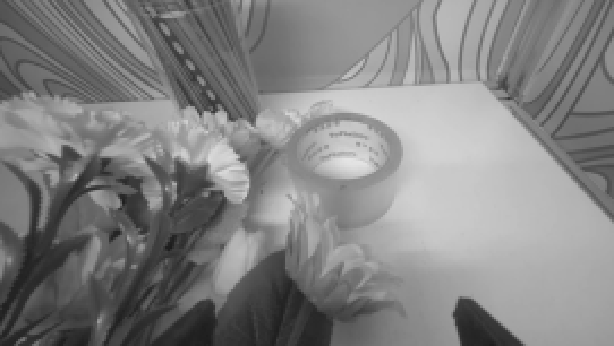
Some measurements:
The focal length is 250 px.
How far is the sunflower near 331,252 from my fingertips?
3.5 cm
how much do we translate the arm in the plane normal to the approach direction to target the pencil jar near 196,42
left by 11.5 cm, up by 8.3 cm
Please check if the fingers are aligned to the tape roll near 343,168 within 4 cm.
yes
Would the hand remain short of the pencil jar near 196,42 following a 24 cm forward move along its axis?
no
